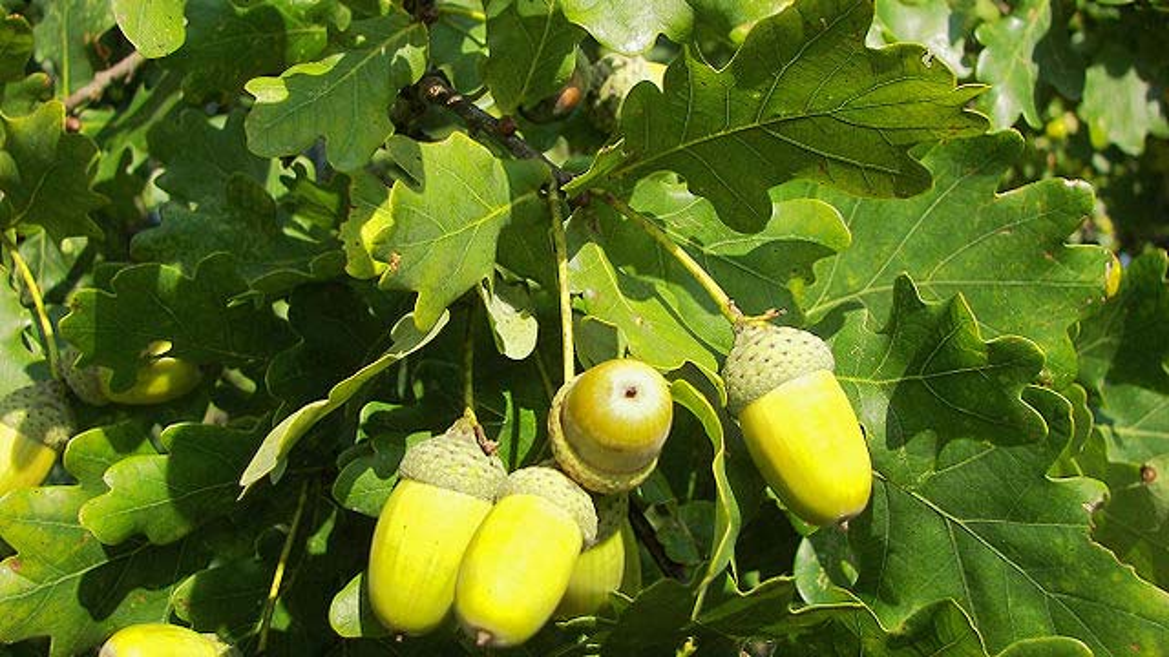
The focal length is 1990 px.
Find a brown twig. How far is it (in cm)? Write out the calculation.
Location: (483, 121)
Endpoints: (419, 81), (570, 179)
Span in pixels = sqrt((570 - 419)^2 + (179 - 81)^2) = 180 px
Real span ≈ 3.1 cm
Distance from the camera = focal length * real span / span in pixels = 1990 * 3.1 / 180 = 34.3 cm
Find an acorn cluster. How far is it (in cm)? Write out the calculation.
Location: (519, 517)
Endpoints: (380, 619), (669, 404)
Span in pixels = sqrt((669 - 380)^2 + (619 - 404)^2) = 360 px
Real span ≈ 4.9 cm
Distance from the camera = focal length * real span / span in pixels = 1990 * 4.9 / 360 = 27.1 cm
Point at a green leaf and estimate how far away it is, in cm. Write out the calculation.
Location: (970, 249)
Endpoints: (780, 194), (1105, 263)
Span in pixels = sqrt((1105 - 780)^2 + (263 - 194)^2) = 332 px
Real span ≈ 5.8 cm
Distance from the camera = focal length * real span / span in pixels = 1990 * 5.8 / 332 = 34.8 cm
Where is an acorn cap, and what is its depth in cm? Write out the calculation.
Location: (769, 360)
Endpoints: (724, 378), (822, 340)
Span in pixels = sqrt((822 - 724)^2 + (378 - 340)^2) = 105 px
Real span ≈ 1.5 cm
Distance from the camera = focal length * real span / span in pixels = 1990 * 1.5 / 105 = 28.4 cm
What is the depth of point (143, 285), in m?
0.34
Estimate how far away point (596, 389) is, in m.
0.27
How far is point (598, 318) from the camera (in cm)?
29.3
